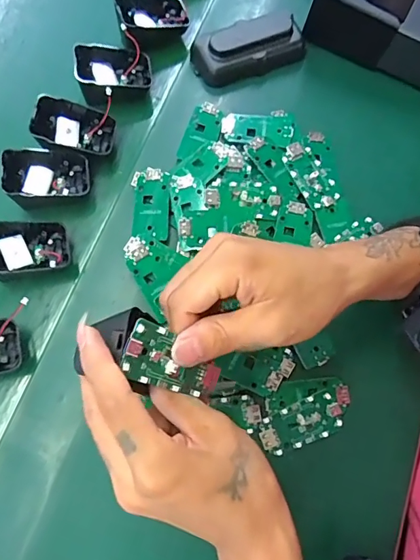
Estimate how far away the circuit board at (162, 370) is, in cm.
25.0
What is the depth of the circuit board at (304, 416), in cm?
34.0
